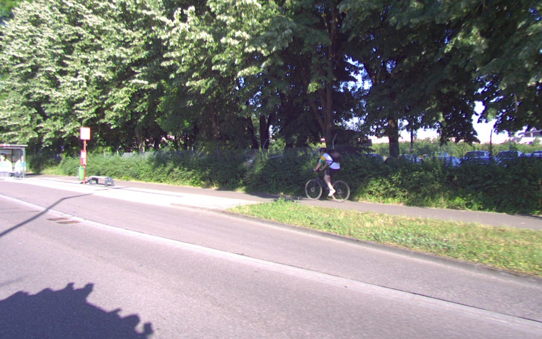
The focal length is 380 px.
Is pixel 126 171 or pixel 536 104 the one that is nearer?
pixel 536 104

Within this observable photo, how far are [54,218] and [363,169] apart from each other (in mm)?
9549

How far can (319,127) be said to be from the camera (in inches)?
775

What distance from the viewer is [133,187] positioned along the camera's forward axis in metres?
18.5

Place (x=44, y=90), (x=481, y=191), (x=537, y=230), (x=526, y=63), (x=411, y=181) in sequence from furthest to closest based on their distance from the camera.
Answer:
(x=44, y=90) → (x=411, y=181) → (x=481, y=191) → (x=537, y=230) → (x=526, y=63)

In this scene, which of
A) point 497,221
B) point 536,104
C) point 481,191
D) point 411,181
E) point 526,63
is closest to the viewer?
point 526,63

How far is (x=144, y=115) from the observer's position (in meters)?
27.2

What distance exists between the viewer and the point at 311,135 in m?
17.8

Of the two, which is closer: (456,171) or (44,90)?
(456,171)

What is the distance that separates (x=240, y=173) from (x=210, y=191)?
181 centimetres

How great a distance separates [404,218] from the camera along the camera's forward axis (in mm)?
8887

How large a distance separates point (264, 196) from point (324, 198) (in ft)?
8.74

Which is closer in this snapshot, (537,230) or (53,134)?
(537,230)

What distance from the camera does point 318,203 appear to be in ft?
39.4

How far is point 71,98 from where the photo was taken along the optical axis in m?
24.6

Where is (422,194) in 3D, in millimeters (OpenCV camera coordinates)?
(4613, 747, 11561)

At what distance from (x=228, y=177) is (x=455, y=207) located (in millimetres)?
9993

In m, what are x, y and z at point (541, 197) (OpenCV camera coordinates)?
(6.84, 0.70, 9.56)

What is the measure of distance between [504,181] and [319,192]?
5384 millimetres

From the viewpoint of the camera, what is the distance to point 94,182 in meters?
22.4

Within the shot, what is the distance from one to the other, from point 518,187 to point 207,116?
1802cm

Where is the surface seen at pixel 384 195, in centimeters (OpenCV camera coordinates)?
(373, 84, 1250)

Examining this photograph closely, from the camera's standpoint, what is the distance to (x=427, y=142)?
13017 millimetres
